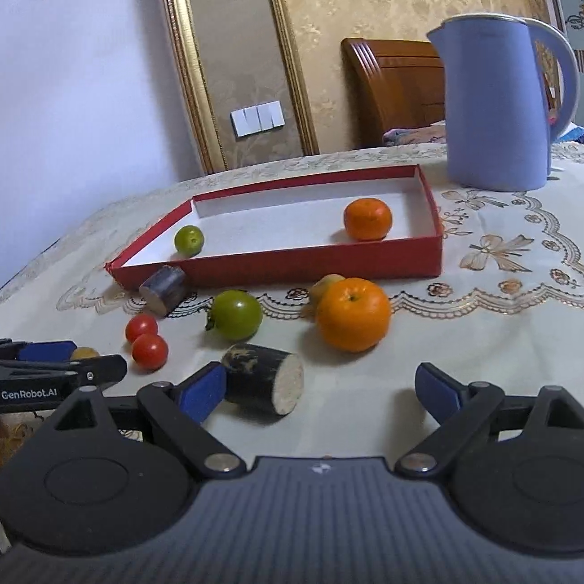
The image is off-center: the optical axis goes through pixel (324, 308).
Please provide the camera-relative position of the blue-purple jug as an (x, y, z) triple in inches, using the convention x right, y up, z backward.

(8.7, 7.2, -13.3)

